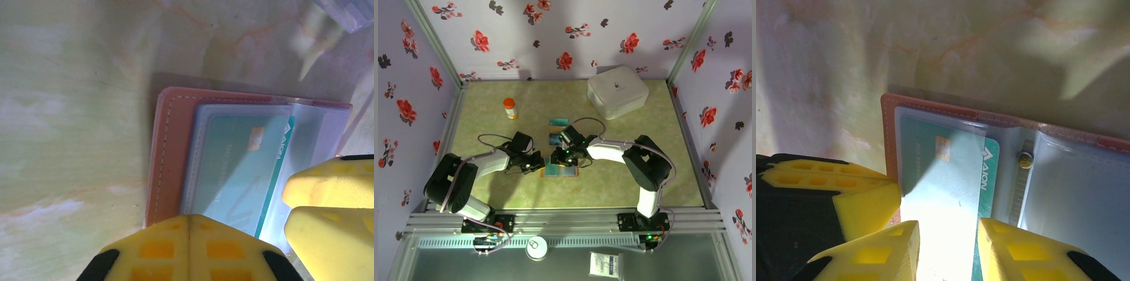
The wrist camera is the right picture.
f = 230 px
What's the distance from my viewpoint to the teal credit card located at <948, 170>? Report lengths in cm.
10.4
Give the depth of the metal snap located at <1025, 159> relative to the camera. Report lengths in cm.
8.9
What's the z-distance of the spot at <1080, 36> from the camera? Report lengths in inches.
2.8
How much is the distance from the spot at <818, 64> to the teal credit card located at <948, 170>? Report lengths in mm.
132
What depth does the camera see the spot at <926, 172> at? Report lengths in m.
0.114
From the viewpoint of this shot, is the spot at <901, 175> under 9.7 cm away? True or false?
false
